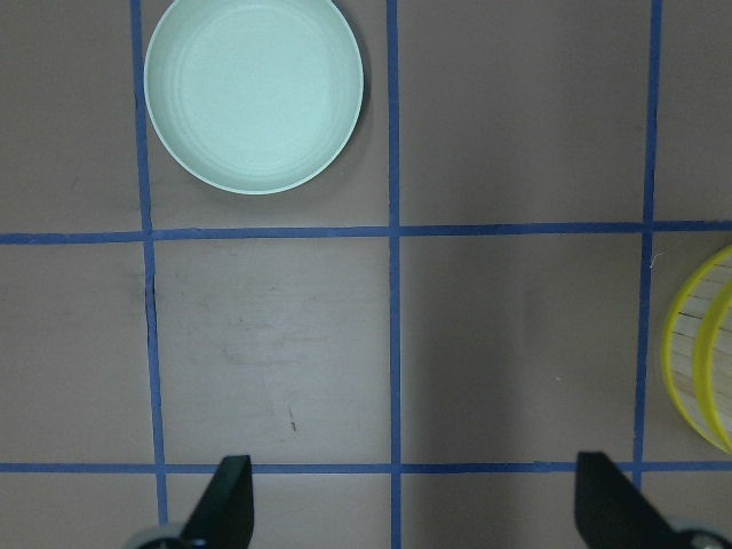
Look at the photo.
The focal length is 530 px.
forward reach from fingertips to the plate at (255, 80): 0.36m
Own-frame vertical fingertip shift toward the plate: Up
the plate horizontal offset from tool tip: Left: 0.12m
